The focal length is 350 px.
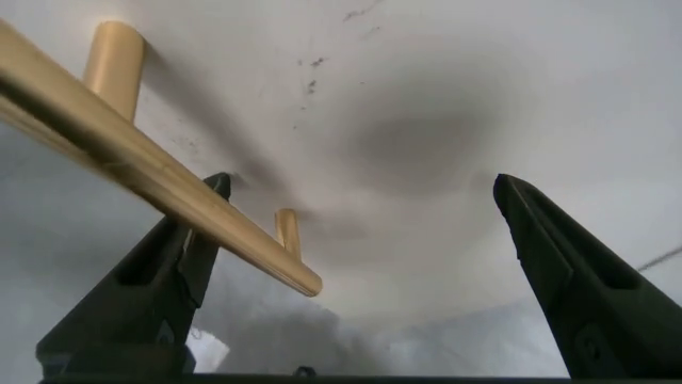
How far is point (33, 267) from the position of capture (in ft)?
2.141

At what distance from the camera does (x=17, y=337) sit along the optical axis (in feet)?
2.201

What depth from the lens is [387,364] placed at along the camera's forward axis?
66.3cm

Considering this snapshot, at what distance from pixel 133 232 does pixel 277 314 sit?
379 millimetres

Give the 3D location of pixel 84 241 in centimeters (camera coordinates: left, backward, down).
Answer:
(52.6, -71.4, 10.5)

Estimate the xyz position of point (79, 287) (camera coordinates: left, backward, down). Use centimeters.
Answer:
(55.5, -73.7, 20.6)

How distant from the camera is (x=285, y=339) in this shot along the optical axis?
736 millimetres

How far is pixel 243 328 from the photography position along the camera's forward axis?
77.3cm

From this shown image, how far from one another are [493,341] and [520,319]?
0.065 meters

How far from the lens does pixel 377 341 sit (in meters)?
0.685

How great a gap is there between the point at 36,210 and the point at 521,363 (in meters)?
0.903

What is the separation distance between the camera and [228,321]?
78.9 centimetres

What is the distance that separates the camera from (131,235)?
79.5 centimetres

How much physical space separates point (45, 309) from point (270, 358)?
46.1 centimetres

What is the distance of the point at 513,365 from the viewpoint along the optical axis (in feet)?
1.997

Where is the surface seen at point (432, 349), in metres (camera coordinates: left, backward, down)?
(-0.173, -0.654, 0.298)

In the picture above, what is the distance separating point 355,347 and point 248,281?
0.295 metres

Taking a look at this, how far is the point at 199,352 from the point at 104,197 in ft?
1.280
